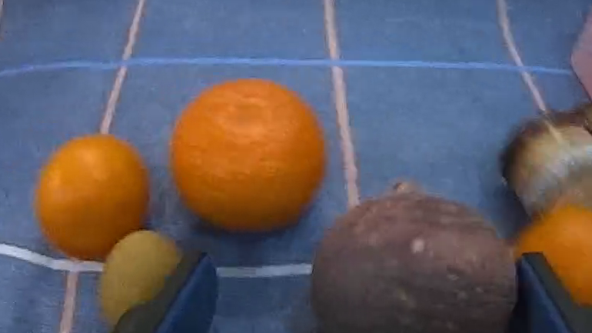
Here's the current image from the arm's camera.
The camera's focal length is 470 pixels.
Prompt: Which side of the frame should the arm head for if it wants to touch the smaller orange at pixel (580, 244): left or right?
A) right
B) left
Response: A) right

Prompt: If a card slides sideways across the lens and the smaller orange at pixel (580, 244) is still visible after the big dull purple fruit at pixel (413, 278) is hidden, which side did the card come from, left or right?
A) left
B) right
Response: A) left

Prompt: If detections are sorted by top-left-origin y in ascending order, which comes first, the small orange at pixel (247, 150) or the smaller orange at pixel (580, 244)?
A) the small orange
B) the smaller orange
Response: A) the small orange

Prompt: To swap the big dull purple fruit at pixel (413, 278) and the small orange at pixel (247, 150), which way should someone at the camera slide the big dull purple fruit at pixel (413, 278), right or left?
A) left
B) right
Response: A) left

